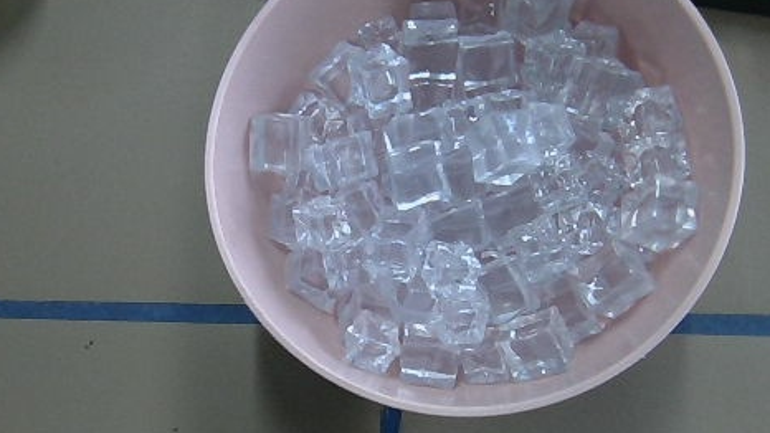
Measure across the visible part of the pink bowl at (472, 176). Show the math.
Actual span ~ 20.5 cm
Endpoints: (205, 176), (742, 176)
Apparent span = 742 - 205 = 537 px
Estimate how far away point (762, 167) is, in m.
0.371
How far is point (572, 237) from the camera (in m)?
0.319
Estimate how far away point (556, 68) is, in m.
0.322
